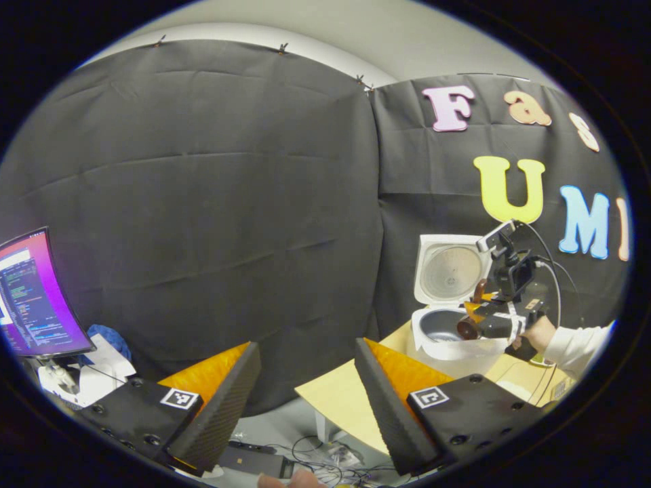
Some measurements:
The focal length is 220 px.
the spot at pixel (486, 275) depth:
0.571 m
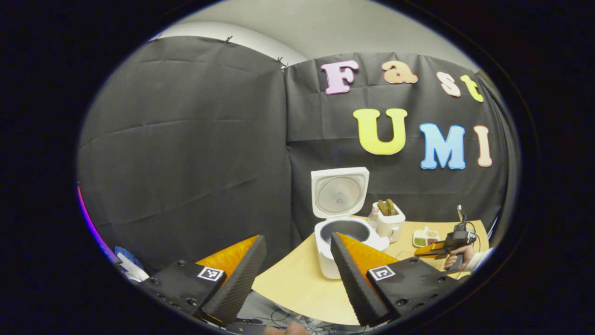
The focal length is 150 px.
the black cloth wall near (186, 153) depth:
0.550 m
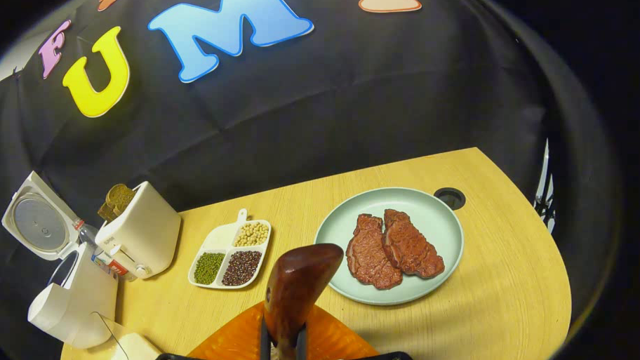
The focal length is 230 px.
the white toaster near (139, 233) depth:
0.315 m
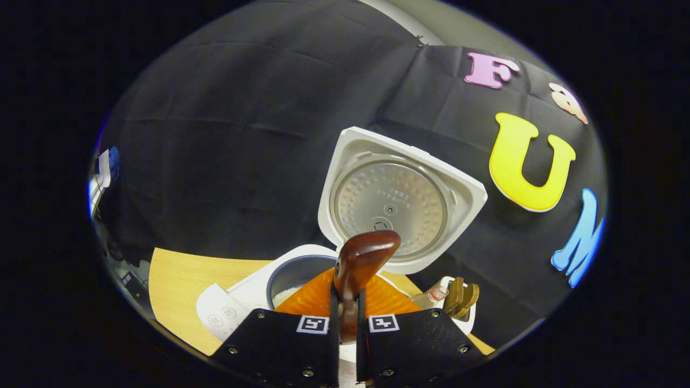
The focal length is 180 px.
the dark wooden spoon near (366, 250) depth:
0.083 m
